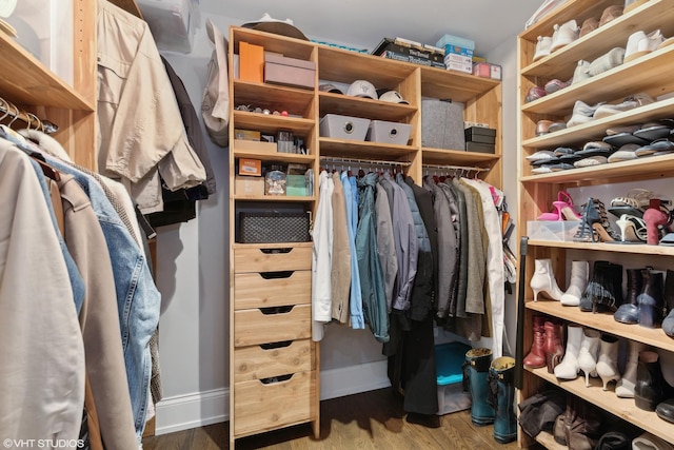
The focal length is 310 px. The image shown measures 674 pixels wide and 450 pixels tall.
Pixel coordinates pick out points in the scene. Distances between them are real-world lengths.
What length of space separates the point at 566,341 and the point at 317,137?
1.68 metres

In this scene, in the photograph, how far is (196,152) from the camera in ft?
4.87

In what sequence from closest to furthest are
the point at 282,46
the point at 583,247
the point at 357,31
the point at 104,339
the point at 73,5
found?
the point at 104,339, the point at 73,5, the point at 583,247, the point at 282,46, the point at 357,31

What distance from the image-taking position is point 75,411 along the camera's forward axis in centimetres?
49

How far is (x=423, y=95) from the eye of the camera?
225 centimetres

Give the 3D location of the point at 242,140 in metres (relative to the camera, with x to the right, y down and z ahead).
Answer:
(-0.49, -0.44, 1.60)

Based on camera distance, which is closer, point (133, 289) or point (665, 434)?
point (133, 289)

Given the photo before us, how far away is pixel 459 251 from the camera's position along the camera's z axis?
5.69ft

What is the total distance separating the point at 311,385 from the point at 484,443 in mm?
989

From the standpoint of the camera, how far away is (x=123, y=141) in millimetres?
1205

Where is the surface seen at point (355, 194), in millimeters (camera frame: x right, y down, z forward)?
(102, -169, 1692)

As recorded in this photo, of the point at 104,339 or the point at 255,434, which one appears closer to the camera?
the point at 104,339

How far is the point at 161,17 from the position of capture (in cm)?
151

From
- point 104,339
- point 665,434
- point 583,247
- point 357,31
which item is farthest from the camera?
point 357,31

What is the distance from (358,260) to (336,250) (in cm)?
13

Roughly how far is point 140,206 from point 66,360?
947 millimetres

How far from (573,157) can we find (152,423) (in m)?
2.58

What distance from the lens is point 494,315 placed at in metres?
1.74

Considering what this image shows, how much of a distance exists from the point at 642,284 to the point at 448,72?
1.48 m

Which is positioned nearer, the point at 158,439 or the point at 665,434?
the point at 665,434

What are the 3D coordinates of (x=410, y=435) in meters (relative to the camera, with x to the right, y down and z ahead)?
(0.41, 1.18, 1.71)

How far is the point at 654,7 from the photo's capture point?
3.67ft

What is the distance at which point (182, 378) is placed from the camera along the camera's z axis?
1.81 meters
